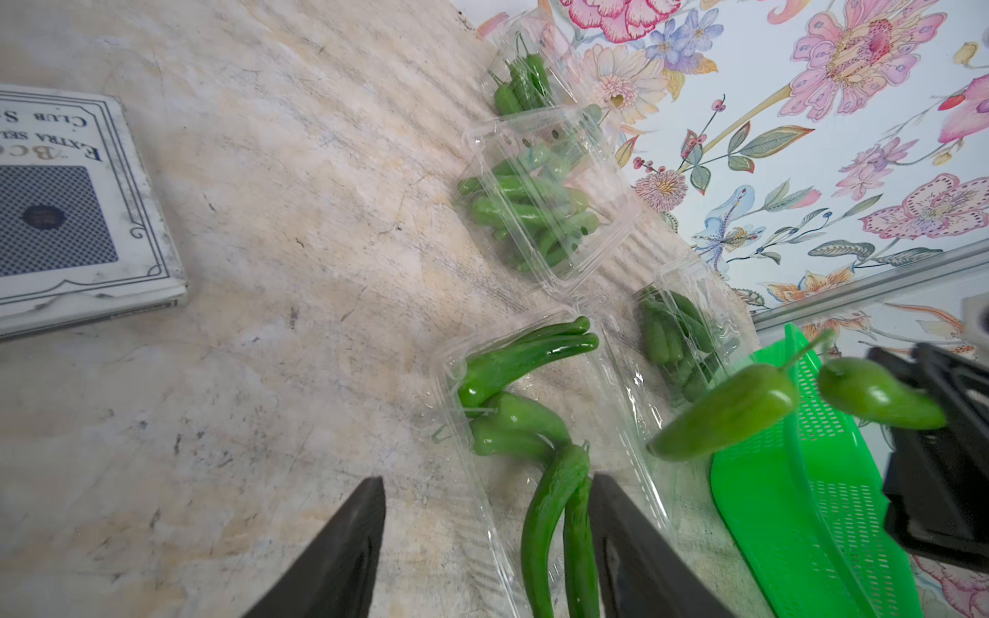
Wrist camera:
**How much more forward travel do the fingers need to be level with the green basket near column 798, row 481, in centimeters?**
14.3 cm.

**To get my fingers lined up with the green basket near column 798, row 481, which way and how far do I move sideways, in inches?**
10.7 in to the right.

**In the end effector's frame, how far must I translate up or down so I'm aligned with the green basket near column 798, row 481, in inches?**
7.2 in down.

